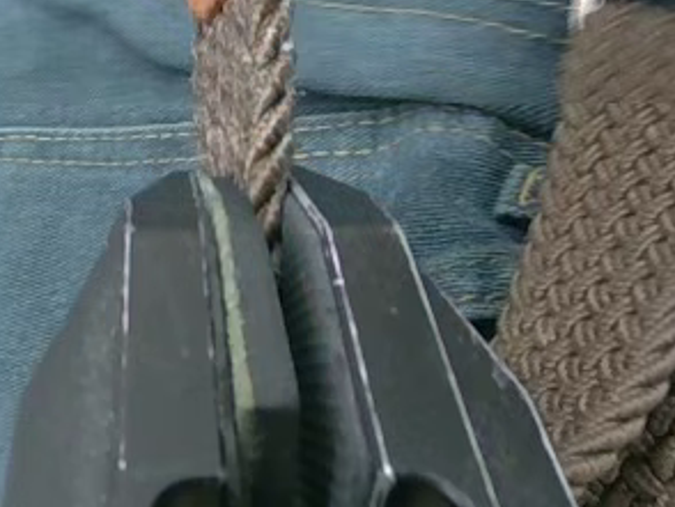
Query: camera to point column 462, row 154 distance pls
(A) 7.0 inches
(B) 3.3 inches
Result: A
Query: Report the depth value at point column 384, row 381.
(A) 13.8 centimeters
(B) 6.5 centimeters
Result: B
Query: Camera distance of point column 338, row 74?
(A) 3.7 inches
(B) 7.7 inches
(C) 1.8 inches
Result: B
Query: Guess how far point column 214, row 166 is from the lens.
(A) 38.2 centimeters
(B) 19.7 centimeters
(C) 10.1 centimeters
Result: C
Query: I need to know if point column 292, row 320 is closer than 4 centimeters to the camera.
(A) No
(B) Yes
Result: A
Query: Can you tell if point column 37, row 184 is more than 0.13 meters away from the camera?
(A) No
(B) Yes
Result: B
